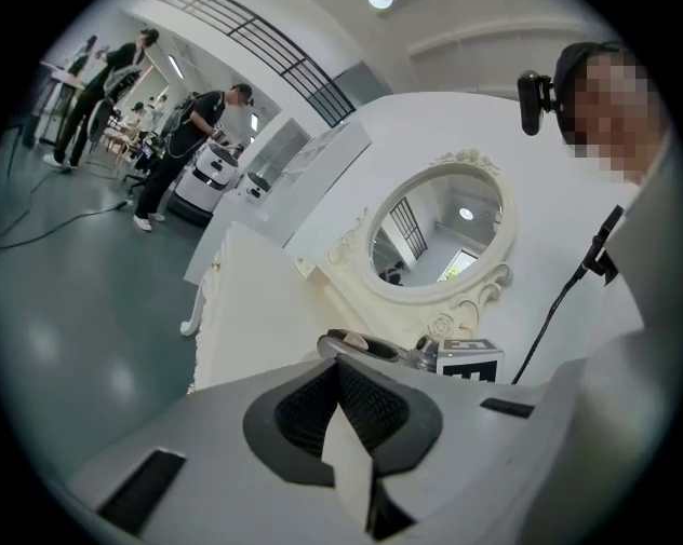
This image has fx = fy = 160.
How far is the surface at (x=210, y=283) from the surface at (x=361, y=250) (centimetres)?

55.5 cm

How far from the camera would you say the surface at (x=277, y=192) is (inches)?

Depth: 64.3 in.

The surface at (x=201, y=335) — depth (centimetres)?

30.2 cm or so.

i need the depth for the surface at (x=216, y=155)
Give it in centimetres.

It's 150.1 cm away.

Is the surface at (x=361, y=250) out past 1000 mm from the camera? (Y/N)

N

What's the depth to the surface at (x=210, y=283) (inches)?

About 17.5 in from the camera.

